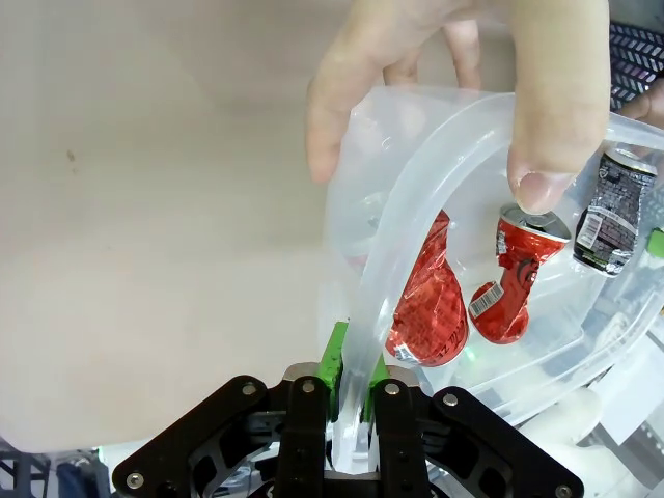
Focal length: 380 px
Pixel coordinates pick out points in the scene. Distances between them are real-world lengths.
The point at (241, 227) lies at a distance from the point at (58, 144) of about 0.179 m.
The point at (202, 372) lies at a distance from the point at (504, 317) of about 0.353 m.
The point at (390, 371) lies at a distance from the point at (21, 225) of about 0.322 m.
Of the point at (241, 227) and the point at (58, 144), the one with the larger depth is the point at (241, 227).
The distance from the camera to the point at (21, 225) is 0.247 m.
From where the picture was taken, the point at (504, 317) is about 0.230 m away.
